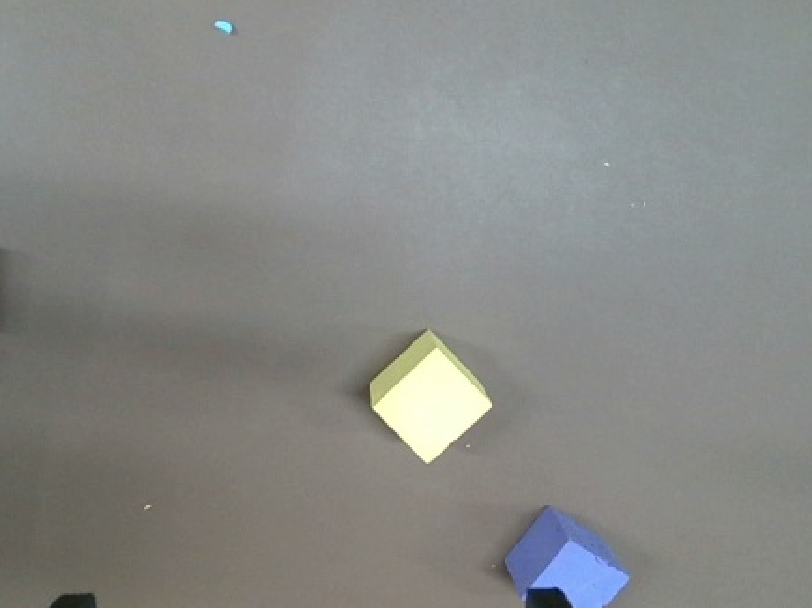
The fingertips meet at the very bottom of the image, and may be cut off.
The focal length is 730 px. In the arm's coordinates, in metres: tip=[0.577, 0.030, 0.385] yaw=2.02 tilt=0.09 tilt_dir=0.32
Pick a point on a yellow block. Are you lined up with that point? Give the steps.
Yellow block: at (429, 399)
Going straight down, the gripper lands at: (347, 307)
Gap right in the image: about 0.055 m
Gap up in the image: about -0.056 m
Image right, in the arm's axes = (cos(yaw), sin(yaw)) = (cos(2.02), sin(2.02)) = (-0.434, 0.901)
Image up, in the arm's axes = (-sin(yaw), cos(yaw)) = (-0.901, -0.434)
Move = gap right * image right + gap up * image up = 0.055 * (-0.434, 0.901) + (-0.056) * (-0.901, -0.434) = (0.027, 0.074) m
Target = tip + move = (0.577, 0.030) + (0.027, 0.074) = (0.604, 0.104) m
Length of the move = sqrt(0.027^2 + 0.074^2) = 0.079 m
Lined up (within 0.02 m)? 0.079 >= 0.02, so no
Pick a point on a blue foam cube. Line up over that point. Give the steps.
Blue foam cube: at (558, 552)
Going straight down, the gripper lands at: (347, 307)
Gap right in the image: about 0.152 m
Gap up in the image: about -0.175 m
Image right, in the arm's axes = (cos(yaw), sin(yaw)) = (cos(2.02), sin(2.02)) = (-0.434, 0.901)
Image up, in the arm's axes = (-sin(yaw), cos(yaw)) = (-0.901, -0.434)
Move = gap right * image right + gap up * image up = 0.152 * (-0.434, 0.901) + (-0.175) * (-0.901, -0.434) = (0.092, 0.213) m
Target = tip + move = (0.577, 0.030) + (0.092, 0.213) = (0.669, 0.243) m
Length of the move = sqrt(0.092^2 + 0.213^2) = 0.232 m
Lined up already (within 0.02 m)? 0.232 >= 0.02, so no
